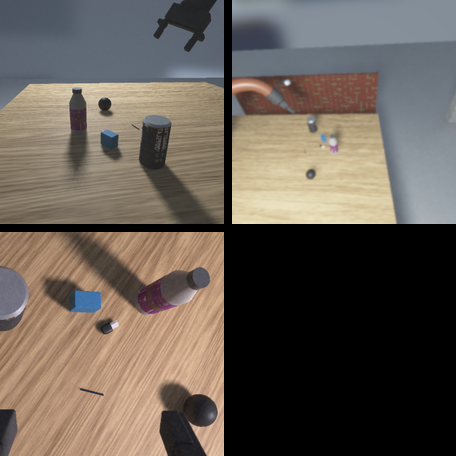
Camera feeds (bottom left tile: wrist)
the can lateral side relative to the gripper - Left
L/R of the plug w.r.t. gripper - Right
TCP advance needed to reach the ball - 10.1 inches
